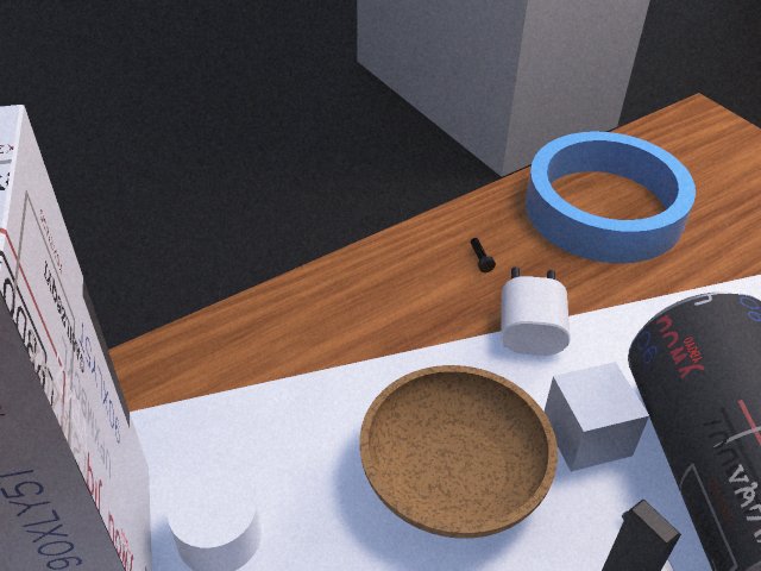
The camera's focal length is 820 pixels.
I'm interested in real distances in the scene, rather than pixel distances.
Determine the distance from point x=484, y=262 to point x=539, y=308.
Around 2.3 in
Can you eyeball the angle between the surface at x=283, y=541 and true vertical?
Around 90°
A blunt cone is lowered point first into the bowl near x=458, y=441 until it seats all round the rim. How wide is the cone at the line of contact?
Around 3.0 in
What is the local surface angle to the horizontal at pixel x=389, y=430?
Around 43°
